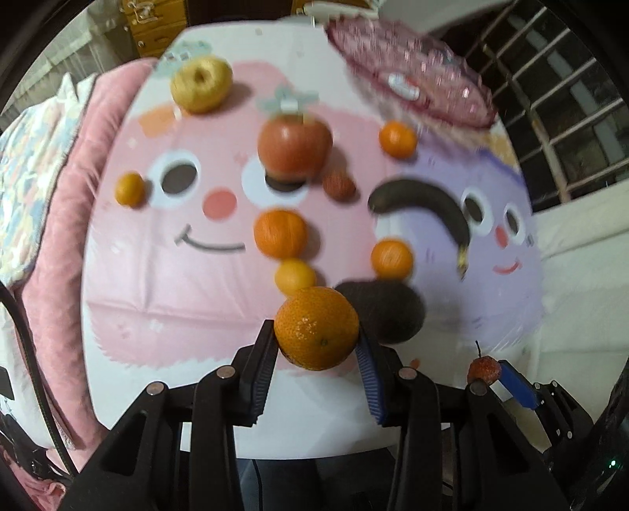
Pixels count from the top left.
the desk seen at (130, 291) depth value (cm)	18.4
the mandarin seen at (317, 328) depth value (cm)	9.3
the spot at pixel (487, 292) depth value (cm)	25.3
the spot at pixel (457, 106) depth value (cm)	26.8
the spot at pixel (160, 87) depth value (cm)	21.6
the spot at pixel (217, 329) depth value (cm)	19.6
